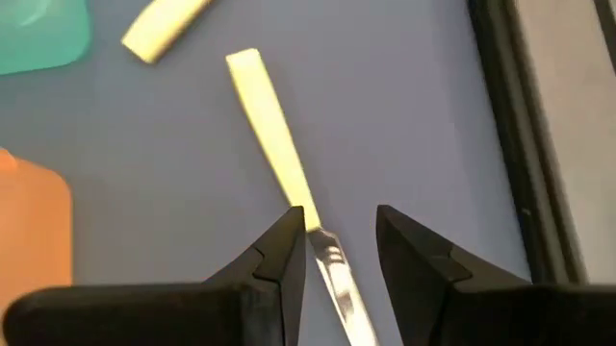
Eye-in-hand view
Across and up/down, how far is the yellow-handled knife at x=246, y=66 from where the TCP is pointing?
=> 4.5 cm left, then 5.0 cm up
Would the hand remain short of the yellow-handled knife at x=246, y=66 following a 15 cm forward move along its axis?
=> no
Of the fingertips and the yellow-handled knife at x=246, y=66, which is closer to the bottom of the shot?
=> the fingertips
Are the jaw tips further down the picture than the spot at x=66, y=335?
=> no
